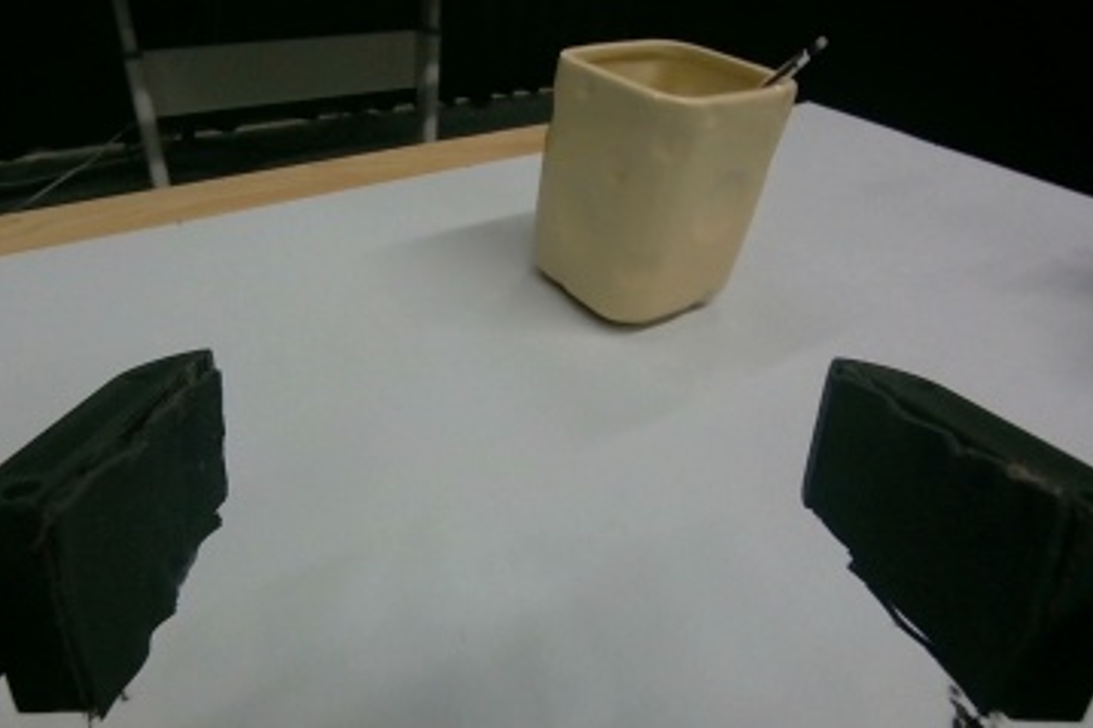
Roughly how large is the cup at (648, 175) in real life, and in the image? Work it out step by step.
Actual size ≈ 14.2 cm
Opposite edges: (607, 319), (686, 44)
Apparent size = sqrt((686 - 607)^2 + (319 - 44)^2) = 286 px
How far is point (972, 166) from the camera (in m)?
0.53
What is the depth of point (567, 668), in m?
0.19
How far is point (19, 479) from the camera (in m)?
0.06
